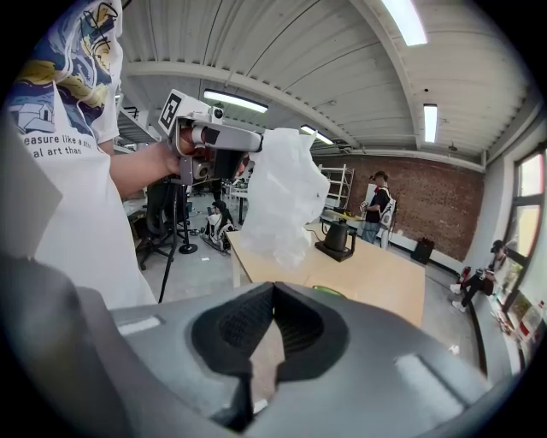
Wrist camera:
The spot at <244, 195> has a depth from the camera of 292 centimetres.
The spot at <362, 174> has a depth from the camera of 344 centimetres.
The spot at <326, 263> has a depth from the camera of 60 centimetres.
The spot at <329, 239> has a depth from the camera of 71 centimetres.
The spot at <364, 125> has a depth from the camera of 227 centimetres.
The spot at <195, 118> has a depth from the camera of 14 centimetres.
